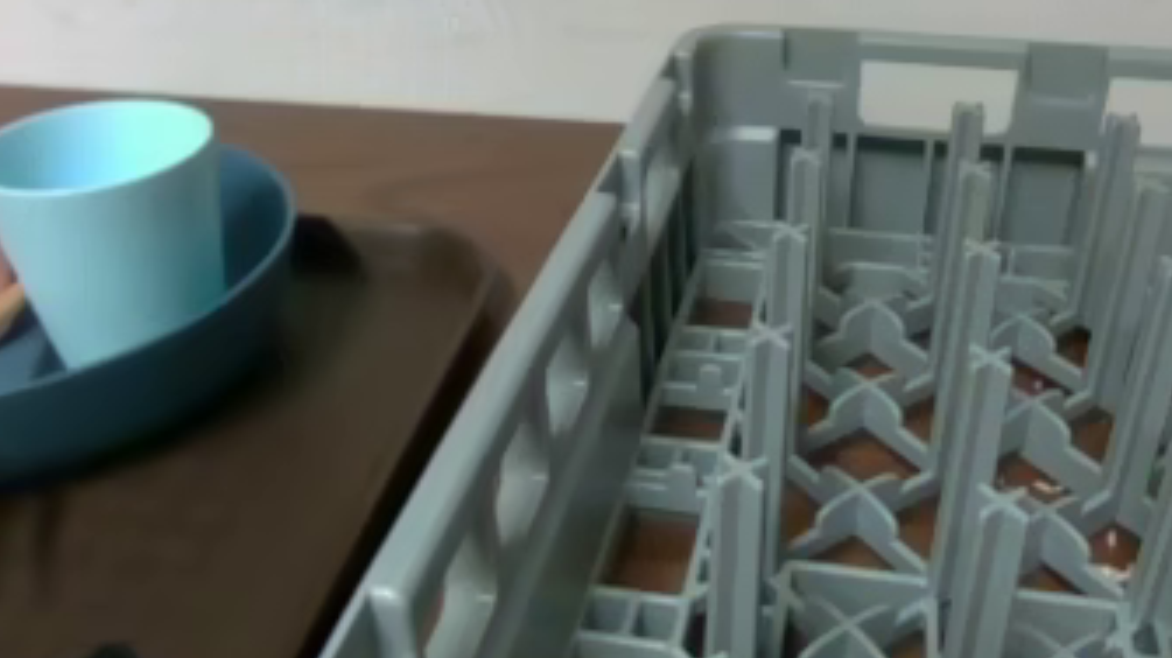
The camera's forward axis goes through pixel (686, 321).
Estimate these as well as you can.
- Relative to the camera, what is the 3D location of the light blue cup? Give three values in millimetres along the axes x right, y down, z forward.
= -178, -25, 354
